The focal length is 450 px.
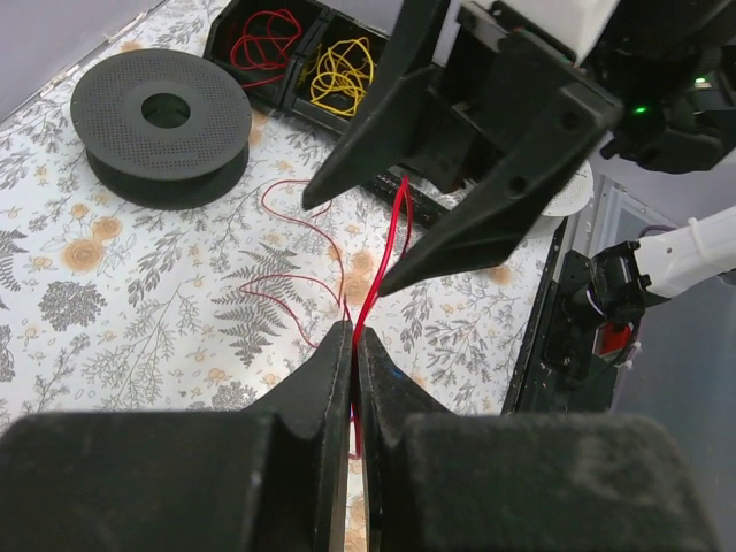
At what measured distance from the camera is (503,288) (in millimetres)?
642

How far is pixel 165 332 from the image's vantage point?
49.2 cm

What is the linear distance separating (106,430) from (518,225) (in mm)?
217

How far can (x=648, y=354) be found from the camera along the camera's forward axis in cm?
66.7

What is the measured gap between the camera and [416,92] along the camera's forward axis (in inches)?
9.27

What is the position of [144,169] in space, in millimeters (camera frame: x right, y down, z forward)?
(-236, -121, 492)

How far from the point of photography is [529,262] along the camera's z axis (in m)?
0.674

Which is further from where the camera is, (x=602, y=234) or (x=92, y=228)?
(x=602, y=234)

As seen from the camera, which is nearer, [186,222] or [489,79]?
[489,79]

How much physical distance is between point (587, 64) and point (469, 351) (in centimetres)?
41.1

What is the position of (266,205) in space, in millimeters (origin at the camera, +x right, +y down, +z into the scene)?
(-121, -98, 591)

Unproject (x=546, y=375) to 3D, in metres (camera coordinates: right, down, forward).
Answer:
(0.253, 0.128, 0.604)

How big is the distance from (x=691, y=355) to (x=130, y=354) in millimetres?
788

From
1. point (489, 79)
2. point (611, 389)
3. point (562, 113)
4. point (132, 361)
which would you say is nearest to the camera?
point (562, 113)

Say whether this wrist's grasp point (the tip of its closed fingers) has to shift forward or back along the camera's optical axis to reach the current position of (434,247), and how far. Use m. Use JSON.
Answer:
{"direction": "forward", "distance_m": 0.063}

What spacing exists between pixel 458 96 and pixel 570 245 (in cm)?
55.4

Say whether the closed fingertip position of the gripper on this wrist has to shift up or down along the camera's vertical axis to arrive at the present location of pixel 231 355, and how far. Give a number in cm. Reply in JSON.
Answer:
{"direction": "down", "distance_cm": 6.6}

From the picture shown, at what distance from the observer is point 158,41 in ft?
2.148

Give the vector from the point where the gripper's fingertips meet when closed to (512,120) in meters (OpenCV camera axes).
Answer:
(0.074, -0.094, 0.063)

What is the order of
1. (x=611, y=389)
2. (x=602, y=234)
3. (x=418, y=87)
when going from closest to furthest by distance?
(x=418, y=87) → (x=611, y=389) → (x=602, y=234)

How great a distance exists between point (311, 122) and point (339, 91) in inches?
3.73

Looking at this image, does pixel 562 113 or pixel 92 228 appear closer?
pixel 562 113

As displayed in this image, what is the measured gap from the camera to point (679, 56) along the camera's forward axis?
0.238m

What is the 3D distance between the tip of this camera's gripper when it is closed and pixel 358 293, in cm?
42.6

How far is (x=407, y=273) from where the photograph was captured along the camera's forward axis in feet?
0.712

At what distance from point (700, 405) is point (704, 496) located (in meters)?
0.128

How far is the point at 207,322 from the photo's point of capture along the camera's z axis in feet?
1.668
